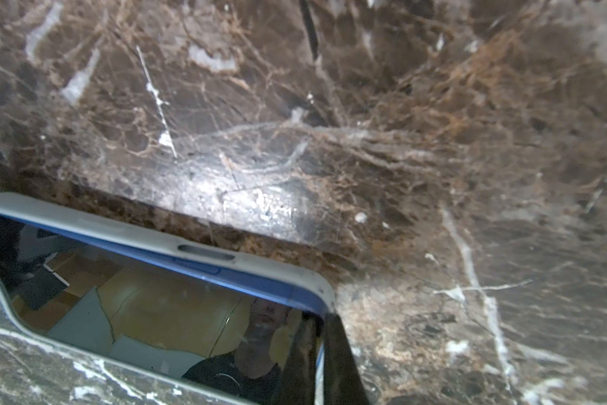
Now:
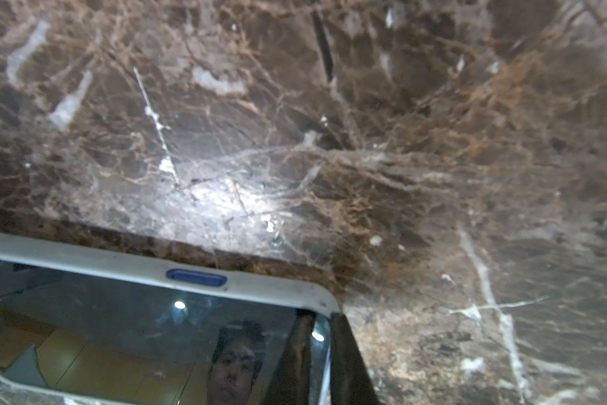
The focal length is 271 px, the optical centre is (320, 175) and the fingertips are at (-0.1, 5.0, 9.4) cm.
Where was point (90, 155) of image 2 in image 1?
[97, 128]
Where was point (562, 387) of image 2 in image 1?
[548, 375]
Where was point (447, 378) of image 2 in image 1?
[432, 360]
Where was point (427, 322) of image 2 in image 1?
[411, 302]
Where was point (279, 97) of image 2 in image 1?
[268, 75]
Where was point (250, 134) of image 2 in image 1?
[241, 111]
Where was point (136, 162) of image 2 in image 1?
[138, 136]
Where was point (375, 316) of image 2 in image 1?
[360, 294]
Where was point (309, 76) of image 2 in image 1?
[296, 54]
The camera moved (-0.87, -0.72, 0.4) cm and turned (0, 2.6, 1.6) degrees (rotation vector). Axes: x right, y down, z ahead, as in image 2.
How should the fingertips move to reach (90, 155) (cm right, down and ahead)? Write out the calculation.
In image 1: (97, 128)
Lens distortion: small, but non-square pixels can throw off triangulation
Depth by eye ≈ 9.0 cm
Right of the camera = (x - centre x) * depth / focal length = (90 - 320) * 9.0 / 271 = -7.6 cm
Down from the camera = (y - centre y) * depth / focal length = (155 - 175) * 9.0 / 271 = -0.7 cm
From the fingertips = (right, down, depth) - fingertips = (-7.6, -0.7, 9.0) - (-0.1, 5.0, 9.4) = (-7.5, -5.7, -0.4) cm
Is that point where the fingertips would close? no
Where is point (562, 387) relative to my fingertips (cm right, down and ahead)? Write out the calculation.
In image 1: (548, 375)
Lens distortion: small
With the camera's turn undone = (548, 375) rotated by (0, -2.6, -1.6) degrees = (533, 362)
Disparity in x = 533 - 562 = -29 px
Pixels from centre = 533 - 320 = 213 px
Depth = (focal length * move right - pixels from centre * move ahead) / disparity = (271 * (-0.87) - 213 * 0.4) / (-29) = (-235.77 - 85.2) / (-29) = -320.97 / (-29) = 11.1 cm
Right of the camera ≈ 10.0 cm
Down from the camera ≈ 8.1 cm
From the fingertips = (right, down, depth) - fingertips = (10.0, 8.1, 11.1) - (-0.1, 5.0, 9.4) = (10.1, 3.1, 1.7) cm
Is that point where the fingertips would close? no
